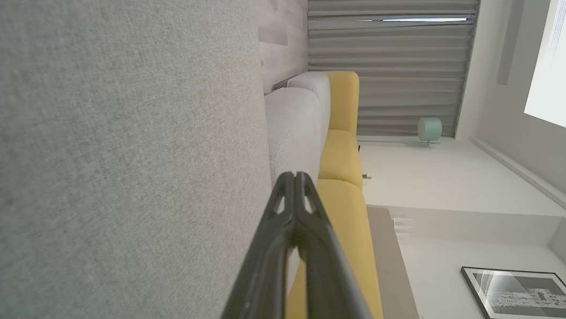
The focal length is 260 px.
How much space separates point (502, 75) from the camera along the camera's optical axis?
281.1 cm

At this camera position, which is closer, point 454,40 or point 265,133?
point 265,133

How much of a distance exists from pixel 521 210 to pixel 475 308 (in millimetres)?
920

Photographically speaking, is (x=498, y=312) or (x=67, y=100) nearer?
(x=67, y=100)

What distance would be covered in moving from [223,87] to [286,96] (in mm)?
1005

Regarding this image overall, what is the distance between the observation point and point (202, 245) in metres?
0.208

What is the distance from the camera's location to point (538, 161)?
2.250m

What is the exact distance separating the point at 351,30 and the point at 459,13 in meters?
1.279

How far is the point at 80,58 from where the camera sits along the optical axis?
11.1cm

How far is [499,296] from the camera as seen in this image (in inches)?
56.51

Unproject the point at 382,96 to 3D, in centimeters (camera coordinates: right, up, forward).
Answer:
(133.7, 85.4, 345.1)

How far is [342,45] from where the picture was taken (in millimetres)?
3322

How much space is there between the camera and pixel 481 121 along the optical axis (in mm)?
3197

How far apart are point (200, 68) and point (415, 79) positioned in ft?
12.136

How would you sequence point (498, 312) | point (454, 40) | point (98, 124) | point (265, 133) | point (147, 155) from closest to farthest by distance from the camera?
point (98, 124) → point (147, 155) → point (265, 133) → point (498, 312) → point (454, 40)

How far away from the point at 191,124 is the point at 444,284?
1.945 m

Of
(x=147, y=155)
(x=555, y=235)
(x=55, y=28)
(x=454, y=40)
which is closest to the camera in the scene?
(x=55, y=28)

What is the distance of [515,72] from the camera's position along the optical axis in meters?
2.604

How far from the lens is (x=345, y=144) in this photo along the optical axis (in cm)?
236.8

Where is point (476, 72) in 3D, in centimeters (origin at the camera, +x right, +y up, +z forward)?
(238.9, 107.7, 305.3)

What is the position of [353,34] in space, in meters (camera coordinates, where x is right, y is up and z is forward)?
(0.901, 1.585, 3.252)

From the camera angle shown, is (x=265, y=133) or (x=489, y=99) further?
(x=489, y=99)

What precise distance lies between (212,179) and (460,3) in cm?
389.7
